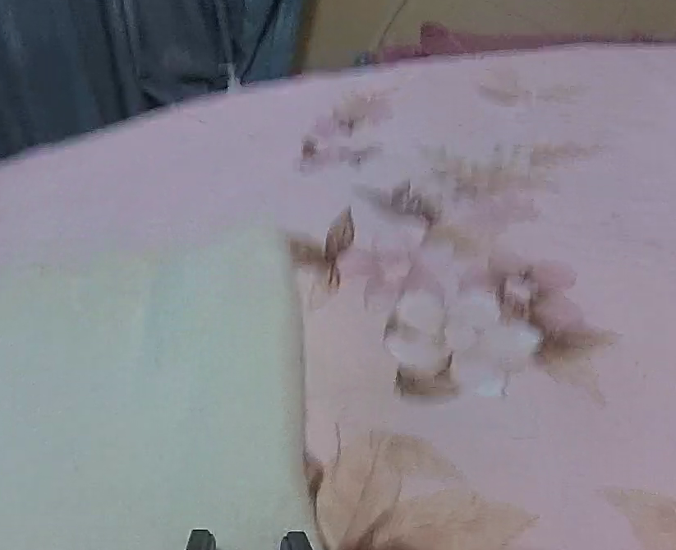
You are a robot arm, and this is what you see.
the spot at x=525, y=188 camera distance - 0.316 m
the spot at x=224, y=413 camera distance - 0.175 m
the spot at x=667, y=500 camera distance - 0.157 m
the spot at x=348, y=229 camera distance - 0.294 m
